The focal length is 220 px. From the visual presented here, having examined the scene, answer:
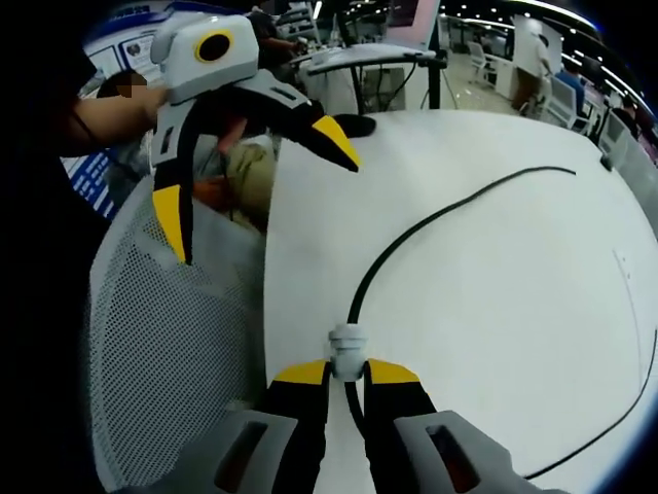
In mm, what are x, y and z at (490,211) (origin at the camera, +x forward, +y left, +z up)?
(226, -197, 57)

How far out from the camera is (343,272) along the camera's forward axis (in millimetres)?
221

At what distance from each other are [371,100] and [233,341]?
2.339 metres

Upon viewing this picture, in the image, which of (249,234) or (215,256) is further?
(249,234)

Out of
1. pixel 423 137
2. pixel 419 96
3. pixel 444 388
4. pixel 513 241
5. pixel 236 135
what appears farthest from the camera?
pixel 419 96

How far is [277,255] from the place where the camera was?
0.248 meters

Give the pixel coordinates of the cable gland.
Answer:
(346, 349)

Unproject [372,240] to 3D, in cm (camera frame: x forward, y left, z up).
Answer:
(23.5, -3.8, 1.7)

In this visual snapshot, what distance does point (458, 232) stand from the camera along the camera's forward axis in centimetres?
22.0

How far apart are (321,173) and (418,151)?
0.163 metres

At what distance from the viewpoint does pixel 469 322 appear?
169mm

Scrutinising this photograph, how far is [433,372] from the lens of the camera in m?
0.154

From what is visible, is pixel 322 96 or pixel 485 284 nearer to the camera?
pixel 485 284

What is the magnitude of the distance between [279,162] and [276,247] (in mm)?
196

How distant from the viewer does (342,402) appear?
0.155m

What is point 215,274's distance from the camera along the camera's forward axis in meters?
0.212

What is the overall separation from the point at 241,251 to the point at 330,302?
13.1 cm

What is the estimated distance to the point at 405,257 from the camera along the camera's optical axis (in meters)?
0.217
